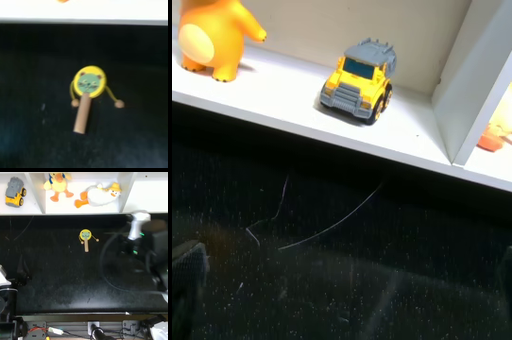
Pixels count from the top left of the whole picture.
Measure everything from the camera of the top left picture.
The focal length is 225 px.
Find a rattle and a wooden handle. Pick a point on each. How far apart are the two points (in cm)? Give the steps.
Rattle: at (87, 96), depth ≈ 34.4 cm
Wooden handle: at (81, 119), depth ≈ 33.7 cm
Gap in the image plane ≈ 3.3 cm
Depth gap = 34.4 - 33.7 = 0.7 cm
Total distance = √(gap in the image plane² + depth gap²) = √(3.3² + 0.7²) = 3.4 cm
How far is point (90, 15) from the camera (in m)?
0.309
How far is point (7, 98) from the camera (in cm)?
41.4
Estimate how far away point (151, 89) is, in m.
0.324
